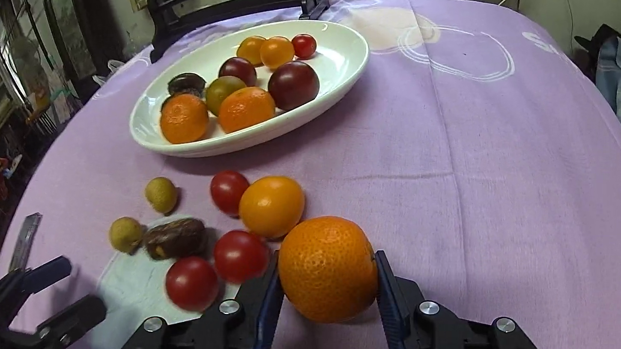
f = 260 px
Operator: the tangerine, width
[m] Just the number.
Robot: 0.038
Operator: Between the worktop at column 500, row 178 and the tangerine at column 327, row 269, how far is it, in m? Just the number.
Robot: 0.140
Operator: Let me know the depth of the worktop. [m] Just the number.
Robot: 0.156
